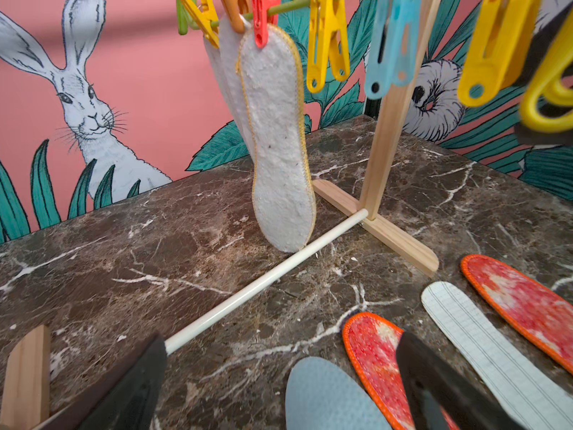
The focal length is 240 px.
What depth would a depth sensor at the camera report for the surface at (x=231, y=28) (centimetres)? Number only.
18.6

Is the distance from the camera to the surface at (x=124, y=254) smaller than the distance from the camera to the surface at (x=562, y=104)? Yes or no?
no

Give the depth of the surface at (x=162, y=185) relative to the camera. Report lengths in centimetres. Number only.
49.5

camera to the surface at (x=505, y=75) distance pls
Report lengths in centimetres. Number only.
8.9

